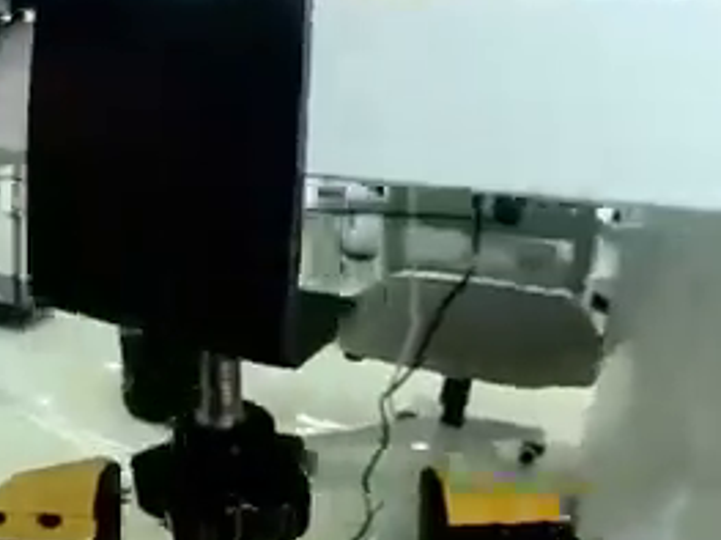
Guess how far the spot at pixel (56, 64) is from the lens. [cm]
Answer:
~7.4 cm
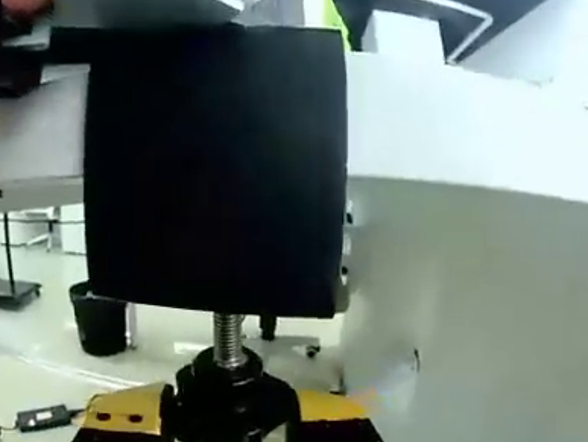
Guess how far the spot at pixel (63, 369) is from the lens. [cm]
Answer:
~96.2 cm
